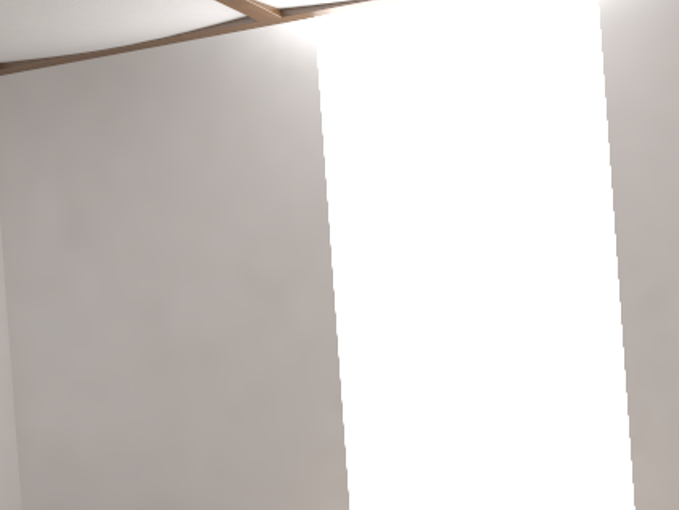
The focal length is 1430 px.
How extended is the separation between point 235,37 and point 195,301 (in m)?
1.20

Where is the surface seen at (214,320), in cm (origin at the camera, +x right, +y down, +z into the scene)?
(-57, 30, 647)

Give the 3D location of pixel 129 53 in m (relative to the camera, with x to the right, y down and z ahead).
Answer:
(-0.98, -0.93, 6.68)

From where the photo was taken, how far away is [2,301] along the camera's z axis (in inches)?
269

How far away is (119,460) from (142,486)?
167mm

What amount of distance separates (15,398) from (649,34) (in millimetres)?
3325

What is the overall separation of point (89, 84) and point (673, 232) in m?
2.75

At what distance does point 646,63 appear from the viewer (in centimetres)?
588

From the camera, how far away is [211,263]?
6494mm

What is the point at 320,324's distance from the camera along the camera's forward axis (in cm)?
630

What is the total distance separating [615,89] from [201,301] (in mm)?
2007

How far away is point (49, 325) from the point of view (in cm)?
677

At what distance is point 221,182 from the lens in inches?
256

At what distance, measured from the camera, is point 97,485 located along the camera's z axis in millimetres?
6651

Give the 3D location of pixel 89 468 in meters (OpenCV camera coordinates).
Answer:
(-1.19, 1.02, 6.67)

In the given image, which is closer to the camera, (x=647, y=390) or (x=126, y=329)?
(x=647, y=390)

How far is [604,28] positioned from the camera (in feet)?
19.5

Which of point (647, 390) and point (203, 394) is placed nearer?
point (647, 390)

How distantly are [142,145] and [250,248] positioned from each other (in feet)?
2.41

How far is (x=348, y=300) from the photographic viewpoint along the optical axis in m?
6.44
